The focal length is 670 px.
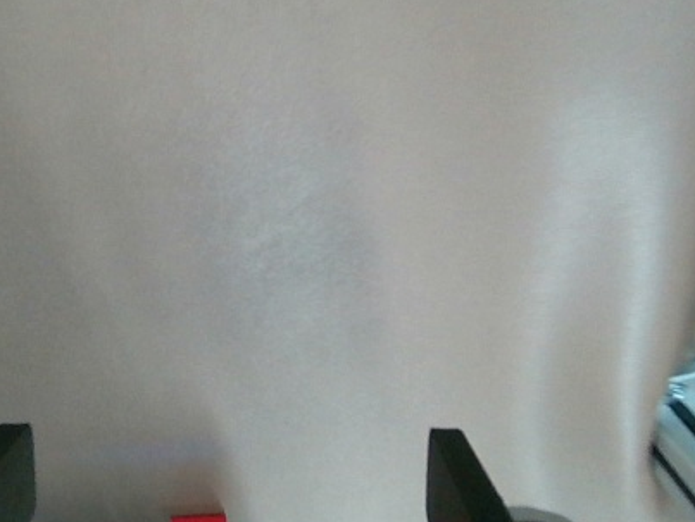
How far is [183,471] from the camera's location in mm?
362

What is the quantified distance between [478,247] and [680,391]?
17.1 centimetres

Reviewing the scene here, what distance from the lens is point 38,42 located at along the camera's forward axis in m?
0.229

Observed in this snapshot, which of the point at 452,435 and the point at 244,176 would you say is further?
the point at 244,176

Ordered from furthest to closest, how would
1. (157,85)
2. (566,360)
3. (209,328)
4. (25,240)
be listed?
(566,360) → (209,328) → (25,240) → (157,85)

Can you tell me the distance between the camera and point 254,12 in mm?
239

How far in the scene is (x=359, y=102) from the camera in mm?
267

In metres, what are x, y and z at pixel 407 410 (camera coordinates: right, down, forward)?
(0.031, 0.080, 0.368)

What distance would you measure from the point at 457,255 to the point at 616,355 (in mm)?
121

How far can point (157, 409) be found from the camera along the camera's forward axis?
0.334 m

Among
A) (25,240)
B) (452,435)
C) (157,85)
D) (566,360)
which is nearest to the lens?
(452,435)

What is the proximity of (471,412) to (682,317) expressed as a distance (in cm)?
12.0

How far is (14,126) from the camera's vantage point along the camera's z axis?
0.244m

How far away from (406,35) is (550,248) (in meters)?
0.131

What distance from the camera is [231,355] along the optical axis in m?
0.325

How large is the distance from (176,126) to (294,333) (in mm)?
118

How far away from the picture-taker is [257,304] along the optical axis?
1.021 feet

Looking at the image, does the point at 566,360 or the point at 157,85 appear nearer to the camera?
the point at 157,85

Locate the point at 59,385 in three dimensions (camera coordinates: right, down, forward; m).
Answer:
(-0.140, 0.060, 0.315)

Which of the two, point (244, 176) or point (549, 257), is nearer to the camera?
point (244, 176)

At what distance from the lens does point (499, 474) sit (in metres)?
0.416

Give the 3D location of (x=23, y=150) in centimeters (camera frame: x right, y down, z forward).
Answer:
(-12.8, -4.3, 25.0)

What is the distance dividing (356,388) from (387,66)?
16.9 cm
